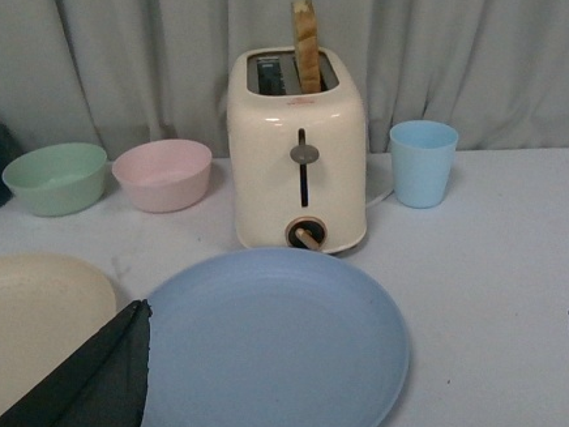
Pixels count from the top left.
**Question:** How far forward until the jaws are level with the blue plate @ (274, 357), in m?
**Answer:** 0.219 m

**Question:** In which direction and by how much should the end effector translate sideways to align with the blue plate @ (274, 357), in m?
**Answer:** left 0.029 m

